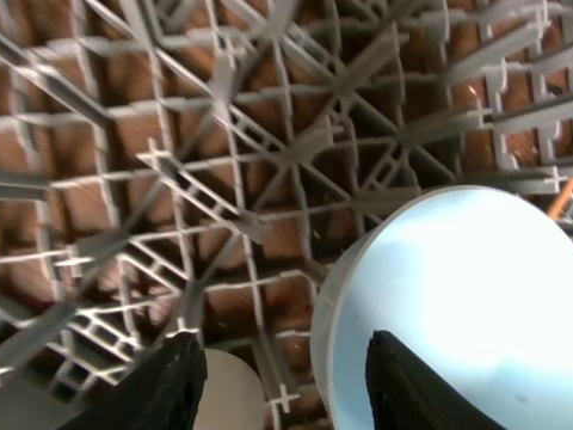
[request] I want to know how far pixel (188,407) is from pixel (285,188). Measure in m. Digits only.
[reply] 0.179
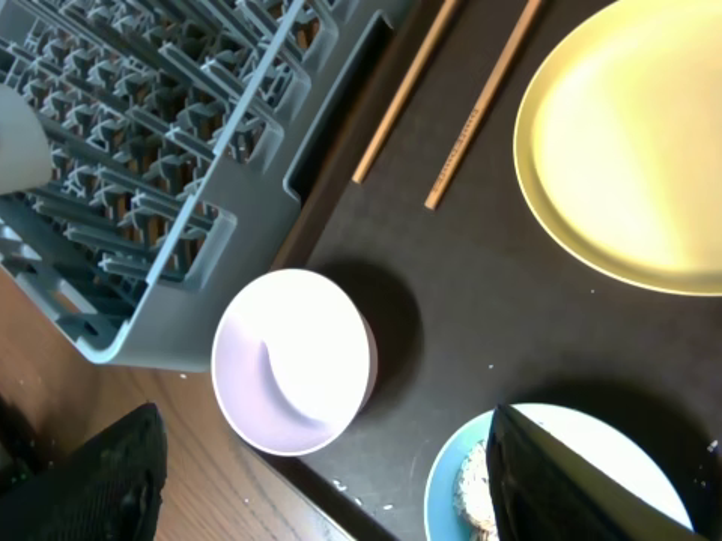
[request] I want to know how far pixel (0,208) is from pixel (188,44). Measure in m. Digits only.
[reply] 0.256
